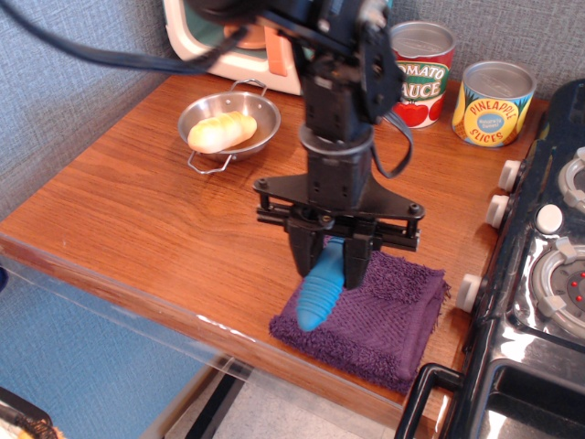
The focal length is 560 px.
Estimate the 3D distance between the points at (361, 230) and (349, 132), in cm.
6.8
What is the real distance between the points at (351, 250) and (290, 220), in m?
0.04
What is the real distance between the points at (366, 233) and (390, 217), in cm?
1.8
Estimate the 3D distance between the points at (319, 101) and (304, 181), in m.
0.07
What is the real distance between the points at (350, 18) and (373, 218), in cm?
12.5
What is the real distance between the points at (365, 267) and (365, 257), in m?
0.009
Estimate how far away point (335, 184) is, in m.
0.31
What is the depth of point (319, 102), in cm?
27.9
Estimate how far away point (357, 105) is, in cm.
27.7
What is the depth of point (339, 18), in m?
0.23
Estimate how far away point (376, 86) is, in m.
0.27
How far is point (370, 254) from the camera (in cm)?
33.0
